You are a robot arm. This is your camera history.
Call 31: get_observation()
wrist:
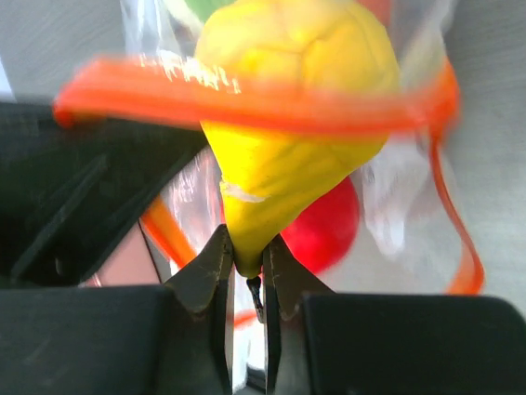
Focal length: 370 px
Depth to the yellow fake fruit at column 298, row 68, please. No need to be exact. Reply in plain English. About 9 cm from the camera.
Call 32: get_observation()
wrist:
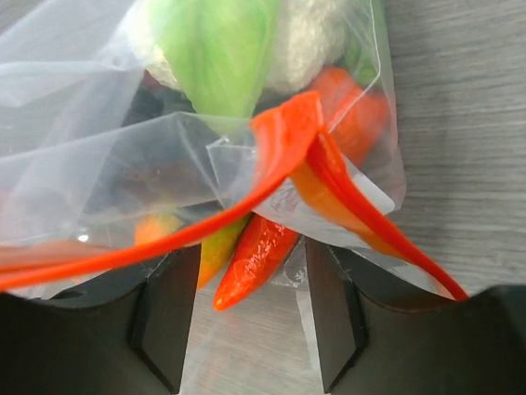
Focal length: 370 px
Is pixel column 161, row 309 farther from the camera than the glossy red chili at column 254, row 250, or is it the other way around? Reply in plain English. Looks like the glossy red chili at column 254, row 250.
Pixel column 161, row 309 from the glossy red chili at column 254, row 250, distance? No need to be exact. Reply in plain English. The distance is about 11 cm.
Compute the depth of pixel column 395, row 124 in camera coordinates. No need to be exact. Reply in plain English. Its depth is about 18 cm.
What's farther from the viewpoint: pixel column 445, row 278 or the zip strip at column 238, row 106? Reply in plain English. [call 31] Pixel column 445, row 278 is further away.
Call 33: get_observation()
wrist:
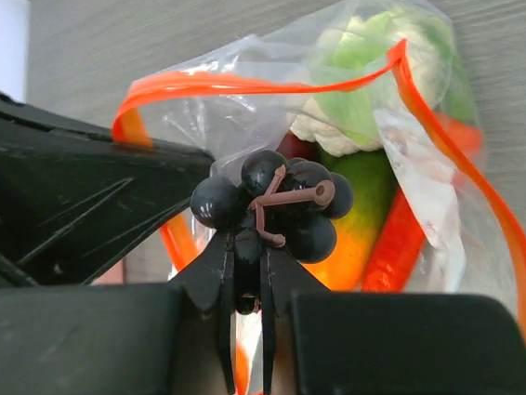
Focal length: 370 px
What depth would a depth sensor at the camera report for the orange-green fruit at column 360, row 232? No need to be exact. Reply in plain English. 24 cm or so.
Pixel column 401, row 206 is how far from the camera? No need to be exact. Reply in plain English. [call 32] The depth is 18 cm.
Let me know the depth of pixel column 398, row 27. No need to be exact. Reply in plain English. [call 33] Close to 21 cm.
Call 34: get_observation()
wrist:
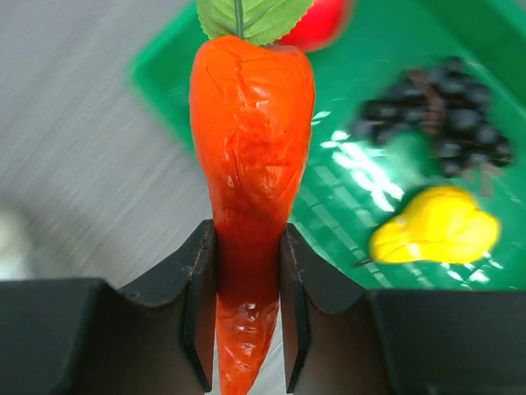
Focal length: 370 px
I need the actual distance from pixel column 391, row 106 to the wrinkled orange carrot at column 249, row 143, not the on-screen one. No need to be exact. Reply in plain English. I get 23 cm.
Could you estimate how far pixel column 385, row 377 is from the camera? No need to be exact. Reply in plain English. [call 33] 3 cm from the camera.
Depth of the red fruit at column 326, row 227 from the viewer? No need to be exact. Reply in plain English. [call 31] 20 cm or so.
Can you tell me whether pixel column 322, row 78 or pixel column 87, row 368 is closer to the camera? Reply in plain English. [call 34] Looks like pixel column 87, row 368.
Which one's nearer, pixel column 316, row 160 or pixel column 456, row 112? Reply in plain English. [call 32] Pixel column 316, row 160, it seems.
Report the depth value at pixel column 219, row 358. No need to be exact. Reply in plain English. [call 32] It's roughly 24 cm from the lens.
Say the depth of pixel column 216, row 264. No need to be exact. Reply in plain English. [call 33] Around 10 cm.
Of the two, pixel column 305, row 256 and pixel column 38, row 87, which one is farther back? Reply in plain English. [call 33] Pixel column 38, row 87 is further away.
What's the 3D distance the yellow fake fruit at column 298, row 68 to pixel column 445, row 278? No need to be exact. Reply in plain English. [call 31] I'd say 22 cm.
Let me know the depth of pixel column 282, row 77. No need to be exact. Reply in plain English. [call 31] Somewhere near 9 cm.
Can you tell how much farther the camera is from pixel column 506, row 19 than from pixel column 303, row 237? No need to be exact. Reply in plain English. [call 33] Pixel column 506, row 19 is farther by 13 cm.
